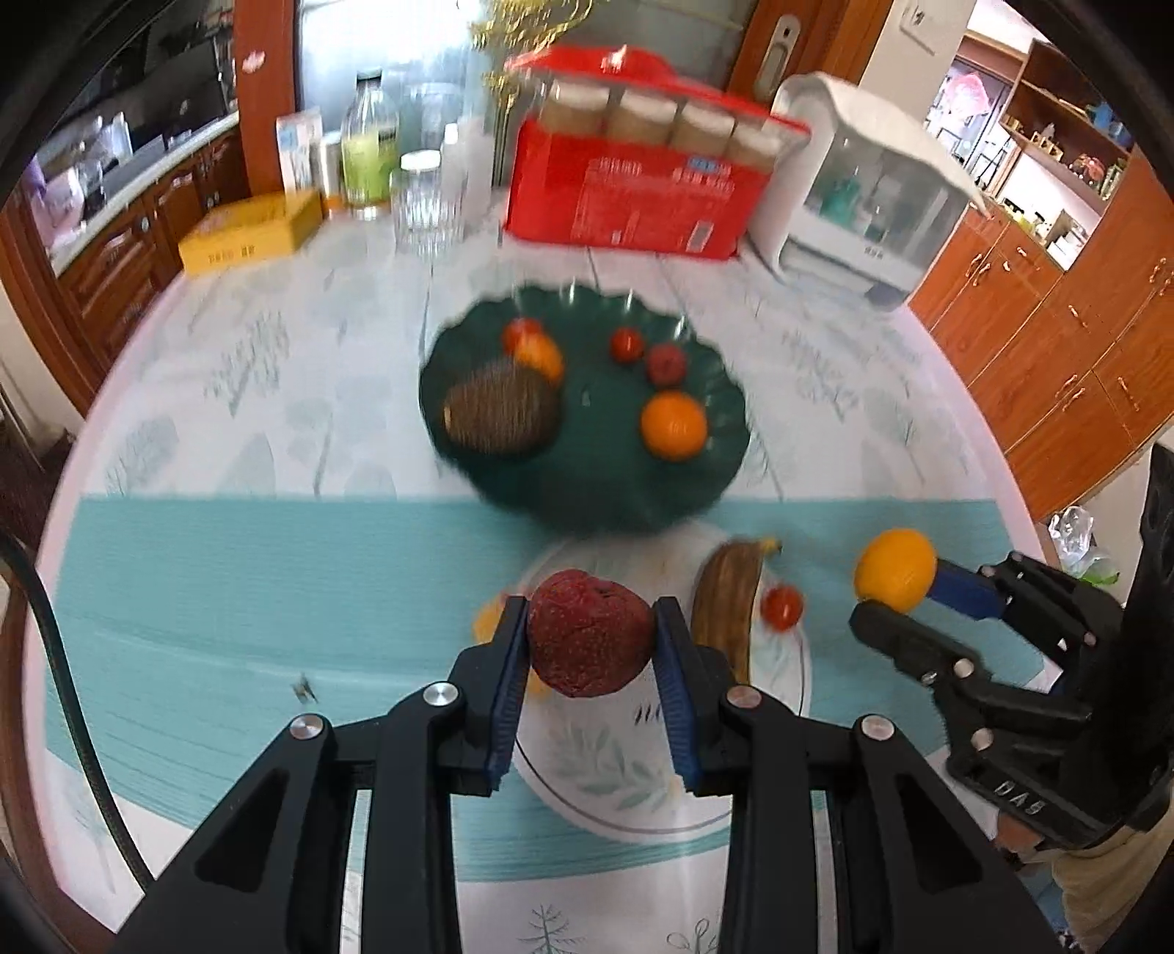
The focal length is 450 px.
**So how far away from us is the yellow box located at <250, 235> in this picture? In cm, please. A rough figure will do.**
34 cm from the camera.

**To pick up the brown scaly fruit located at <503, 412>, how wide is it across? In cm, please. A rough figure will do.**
Roughly 7 cm.

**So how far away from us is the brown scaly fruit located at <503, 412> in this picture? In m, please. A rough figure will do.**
0.25 m, roughly.

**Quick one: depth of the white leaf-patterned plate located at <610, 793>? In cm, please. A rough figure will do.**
21 cm from the camera.

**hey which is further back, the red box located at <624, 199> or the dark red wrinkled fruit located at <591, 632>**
The red box is farther.

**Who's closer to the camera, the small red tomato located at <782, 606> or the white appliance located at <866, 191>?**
The small red tomato, I think.

